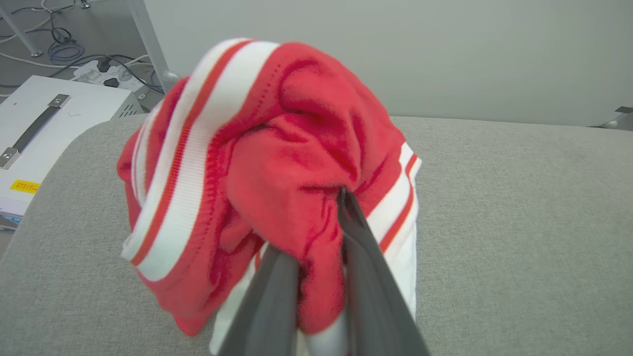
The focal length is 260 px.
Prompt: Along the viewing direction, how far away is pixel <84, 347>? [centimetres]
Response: The distance between the lens and pixel <84, 347> is 18.2 centimetres.

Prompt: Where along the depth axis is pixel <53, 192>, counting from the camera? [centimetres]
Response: In camera coordinates, pixel <53, 192> has a depth of 25.3 centimetres.

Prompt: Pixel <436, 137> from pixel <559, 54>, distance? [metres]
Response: Pixel <559, 54> lies at a distance from pixel <436, 137> of about 0.420 metres.

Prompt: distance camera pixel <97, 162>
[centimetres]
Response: The depth of pixel <97, 162> is 27.3 centimetres.

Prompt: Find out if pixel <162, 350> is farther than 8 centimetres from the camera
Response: Yes

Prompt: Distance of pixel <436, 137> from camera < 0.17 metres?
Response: No

